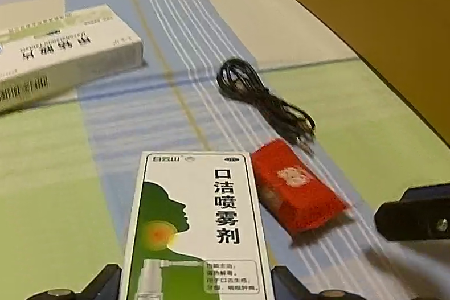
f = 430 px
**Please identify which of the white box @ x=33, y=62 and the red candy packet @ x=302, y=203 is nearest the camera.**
red candy packet

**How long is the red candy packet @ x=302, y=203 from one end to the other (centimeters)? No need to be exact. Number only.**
6

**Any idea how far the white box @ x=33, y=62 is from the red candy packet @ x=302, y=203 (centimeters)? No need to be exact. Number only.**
20

